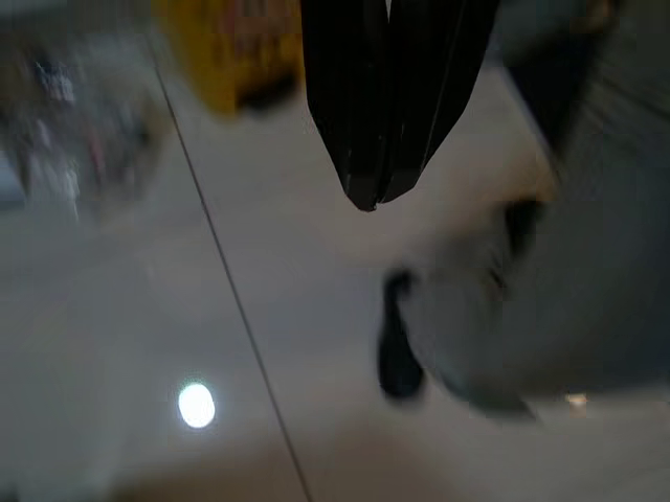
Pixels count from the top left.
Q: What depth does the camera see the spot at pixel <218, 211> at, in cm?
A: 64.0cm
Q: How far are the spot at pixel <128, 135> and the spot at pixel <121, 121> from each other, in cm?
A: 2.1cm
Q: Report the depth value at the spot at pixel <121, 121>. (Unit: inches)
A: 24.4in
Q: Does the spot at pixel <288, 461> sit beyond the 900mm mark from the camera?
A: no
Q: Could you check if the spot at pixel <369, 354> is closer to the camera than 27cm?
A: no
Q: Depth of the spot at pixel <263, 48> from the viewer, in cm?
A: 53.4cm
